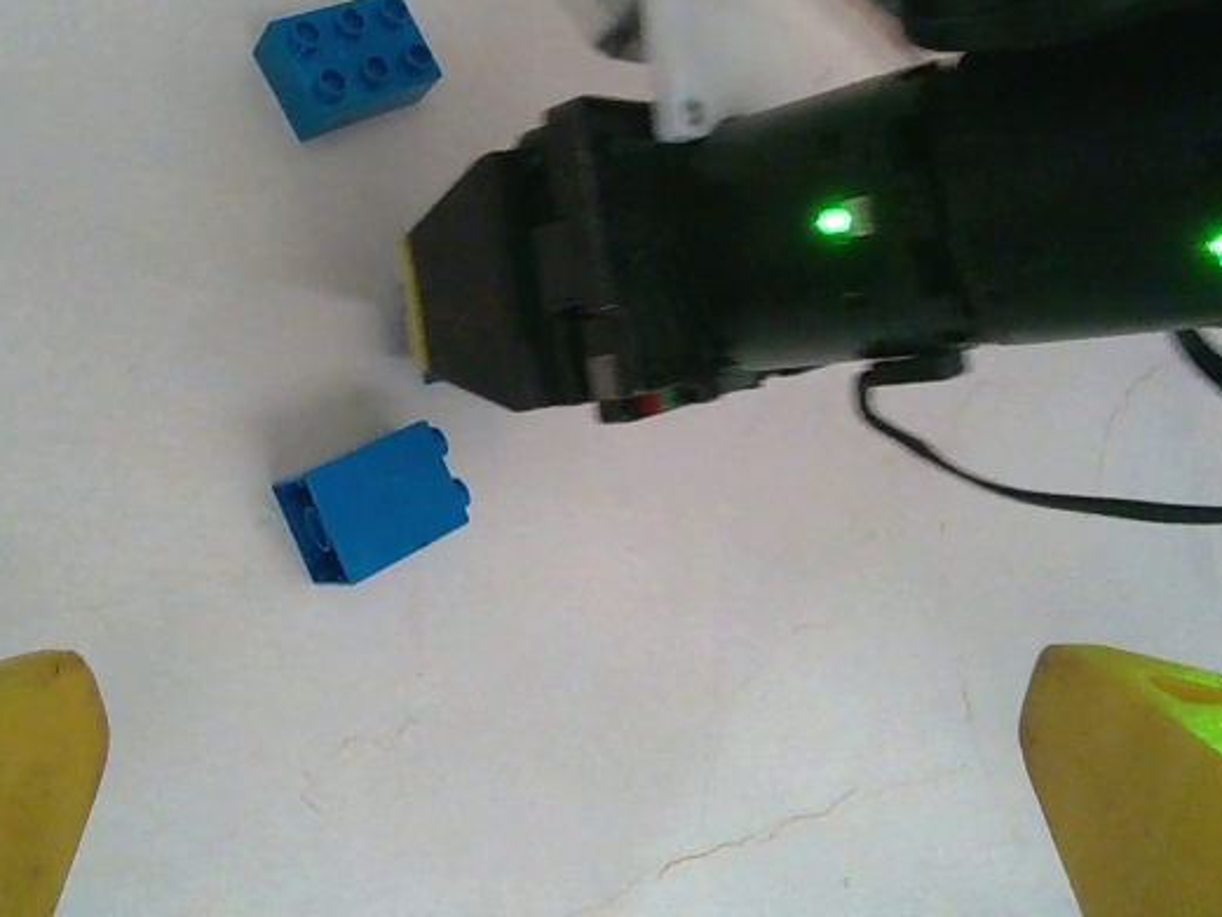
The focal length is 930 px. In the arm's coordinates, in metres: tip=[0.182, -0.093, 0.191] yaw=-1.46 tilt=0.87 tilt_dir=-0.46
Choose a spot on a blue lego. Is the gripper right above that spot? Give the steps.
Blue lego: at (348, 62)
Where the gripper would land: (191, 636)
Offset right in the image ≈ 0.028 m
Offset up in the image ≈ 0.167 m
Image right, in the arm's axes = (cos(yaw), sin(yaw)) = (cos(-1.46), sin(-1.46)) = (0.111, -0.994)
Image up, in the arm's axes = (-sin(yaw), cos(yaw)) = (0.994, 0.111)
Move = offset right * image right + offset up * image up = 0.028 * (0.111, -0.994) + 0.167 * (0.994, 0.111) = (0.169, -0.009) m
New position = tip + move = (0.182, -0.093) + (0.169, -0.009) = (0.351, -0.102) m
Length of the move = sqrt(0.169^2 + (-0.009)^2) = 0.169 m
Lined up (within 0.02 m)? 0.169 >= 0.02, so no
